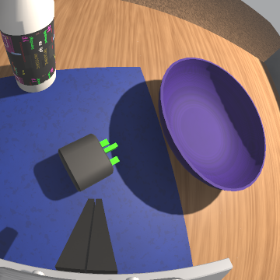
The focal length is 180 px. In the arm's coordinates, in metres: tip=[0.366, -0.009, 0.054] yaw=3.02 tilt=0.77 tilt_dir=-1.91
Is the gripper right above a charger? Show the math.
Charger: pixel (87, 161)
Going straight down, the gripper lands at: (85, 202)
Offset right in the picture ~ -0.001 m
Offset up in the picture ~ 0.036 m
Picture right, in the arm's axes = (cos(yaw), sin(yaw)) = (cos(3.02), sin(3.02)) = (-0.993, 0.121)
Picture up, in the arm's axes = (-sin(yaw), cos(yaw)) = (-0.121, -0.993)
Move = offset right * picture right + offset up * picture up = -0.001 * (-0.993, 0.121) + 0.036 * (-0.121, -0.993) = (-0.003, -0.036) m
Goal = tip + move = (0.366, -0.009) + (-0.003, -0.036) = (0.363, -0.045) m
Distance to move = sqrt((-0.003)**2 + (-0.036)**2) = 0.036 m
Lined up (within 0.02 m)? 0.036 >= 0.02, so no
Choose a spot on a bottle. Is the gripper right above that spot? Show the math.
Bottle: pixel (29, 41)
Going straight down, the gripper lands at: (85, 202)
Offset right in the picture ~ -0.065 m
Offset up in the picture ~ 0.129 m
Picture right, in the arm's axes = (cos(yaw), sin(yaw)) = (cos(3.02), sin(3.02)) = (-0.993, 0.121)
Picture up, in the arm's axes = (-sin(yaw), cos(yaw)) = (-0.121, -0.993)
Move = offset right * picture right + offset up * picture up = -0.065 * (-0.993, 0.121) + 0.129 * (-0.121, -0.993) = (0.049, -0.136) m
Goal = tip + move = (0.366, -0.009) + (0.049, -0.136) = (0.415, -0.145) m
Distance to move = sqrt(0.049**2 + (-0.136)**2) = 0.145 m
Lined up (within 0.02 m)? 0.145 >= 0.02, so no
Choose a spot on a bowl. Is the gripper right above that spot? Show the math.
Bowl: pixel (211, 124)
Going straight down, the gripper lands at: (85, 202)
Offset right in the picture ~ 0.183 m
Offset up in the picture ~ 0.106 m
Picture right, in the arm's axes = (cos(yaw), sin(yaw)) = (cos(3.02), sin(3.02)) = (-0.993, 0.121)
Picture up, in the arm's axes = (-sin(yaw), cos(yaw)) = (-0.121, -0.993)
Move = offset right * picture right + offset up * picture up = 0.183 * (-0.993, 0.121) + 0.106 * (-0.121, -0.993) = (-0.195, -0.083) m
Goal = tip + move = (0.366, -0.009) + (-0.195, -0.083) = (0.171, -0.092) m
Distance to move = sqrt((-0.195)**2 + (-0.083)**2) = 0.212 m
Lined up (within 0.02 m)? 0.212 >= 0.02, so no
